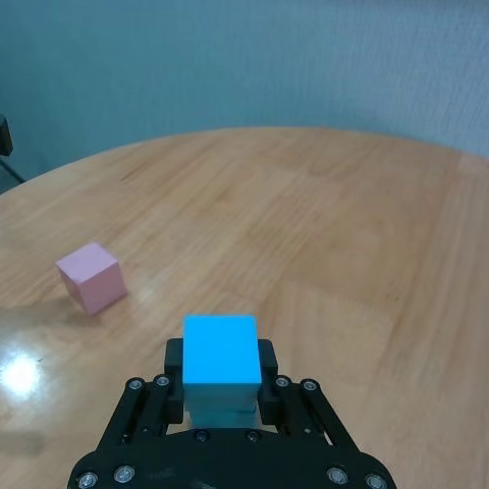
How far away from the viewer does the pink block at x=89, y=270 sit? 25.4 centimetres
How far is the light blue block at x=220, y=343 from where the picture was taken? 14.9 centimetres
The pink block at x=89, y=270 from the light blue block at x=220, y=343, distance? 13.1 centimetres
